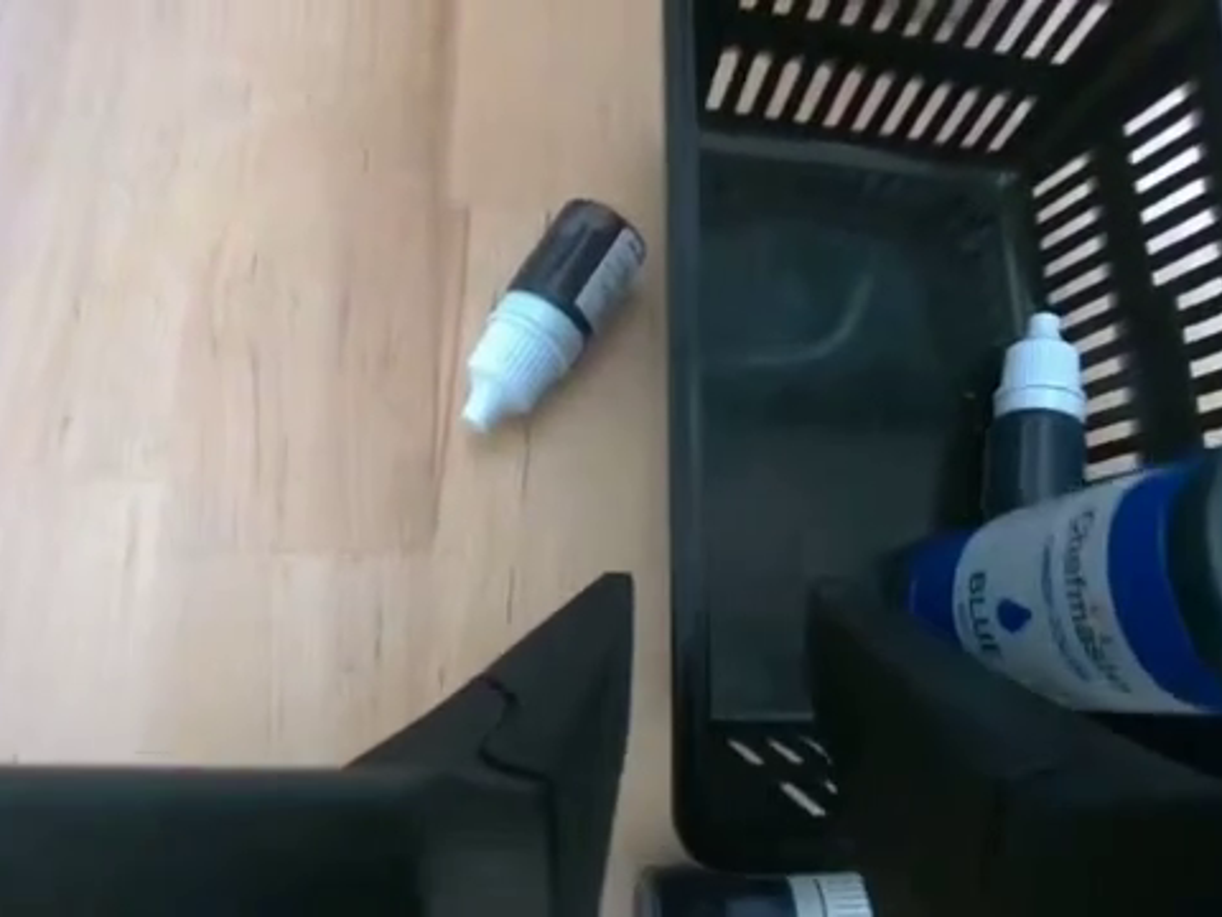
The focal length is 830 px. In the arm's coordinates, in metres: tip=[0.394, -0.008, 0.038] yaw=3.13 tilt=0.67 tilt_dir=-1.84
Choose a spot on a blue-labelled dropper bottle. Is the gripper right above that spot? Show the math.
Blue-labelled dropper bottle: pixel (1123, 599)
Going straight down, the gripper lands at: (658, 635)
Gap right in the image ≈ 0.050 m
Gap up in the image ≈ 0.001 m
Image right, in the arm's axes = (cos(yaw), sin(yaw)) = (cos(3.13), sin(3.13)) = (-1.000, 0.012)
Image up, in the arm's axes = (-sin(yaw), cos(yaw)) = (-0.012, -1.000)
Move = gap right × image right + gap up × image up = 0.050 × (-1.000, 0.012) + 0.001 × (-0.012, -1.000) = (-0.050, 0.000) m
New position = tip + move = (0.394, -0.008) + (-0.050, 0.000) = (0.344, -0.008) m
Distance to move = √((-0.050)² + 0.000²) = 0.050 m
Lined up (within 0.02 m)? 0.050 ≥ 0.02, so no
